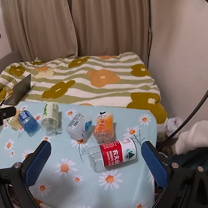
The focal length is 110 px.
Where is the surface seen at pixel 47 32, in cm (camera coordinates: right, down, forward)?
(-79.2, -107.3, 115.5)

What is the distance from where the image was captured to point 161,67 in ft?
3.219

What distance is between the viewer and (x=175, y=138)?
0.657m

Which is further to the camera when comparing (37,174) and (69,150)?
(69,150)

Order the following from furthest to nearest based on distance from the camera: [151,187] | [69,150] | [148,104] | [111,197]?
[148,104] → [69,150] → [111,197] → [151,187]

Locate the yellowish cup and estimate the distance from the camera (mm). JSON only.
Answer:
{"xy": [13, 121], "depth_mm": 338}

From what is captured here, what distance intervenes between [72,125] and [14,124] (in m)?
0.296

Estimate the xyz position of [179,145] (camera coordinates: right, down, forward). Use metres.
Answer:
(0.169, 0.085, 0.180)

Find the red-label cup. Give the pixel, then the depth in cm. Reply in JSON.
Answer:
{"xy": [112, 155], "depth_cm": 24.1}

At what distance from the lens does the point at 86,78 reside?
90.7cm

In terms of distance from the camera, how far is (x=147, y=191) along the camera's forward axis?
176 millimetres

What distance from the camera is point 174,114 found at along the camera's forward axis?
0.744 m

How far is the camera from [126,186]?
0.223 metres

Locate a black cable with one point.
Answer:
(200, 106)

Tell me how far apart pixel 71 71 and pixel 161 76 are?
94.4 centimetres

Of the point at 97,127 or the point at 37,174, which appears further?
the point at 97,127

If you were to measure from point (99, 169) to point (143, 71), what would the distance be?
94.9 cm

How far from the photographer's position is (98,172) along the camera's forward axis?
0.256 m

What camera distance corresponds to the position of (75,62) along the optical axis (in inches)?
49.34

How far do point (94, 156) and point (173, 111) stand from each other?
79.6cm
